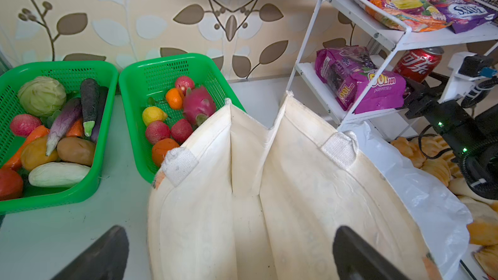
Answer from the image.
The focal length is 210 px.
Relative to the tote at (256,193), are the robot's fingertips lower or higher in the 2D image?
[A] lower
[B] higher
A
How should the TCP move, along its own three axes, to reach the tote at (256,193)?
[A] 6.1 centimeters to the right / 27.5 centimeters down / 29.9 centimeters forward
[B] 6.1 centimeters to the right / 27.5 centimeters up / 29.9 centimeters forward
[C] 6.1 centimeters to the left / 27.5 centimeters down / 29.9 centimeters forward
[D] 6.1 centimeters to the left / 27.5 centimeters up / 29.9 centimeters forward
A
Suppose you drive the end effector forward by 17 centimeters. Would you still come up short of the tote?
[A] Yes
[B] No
A
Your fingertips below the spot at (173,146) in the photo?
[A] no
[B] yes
B
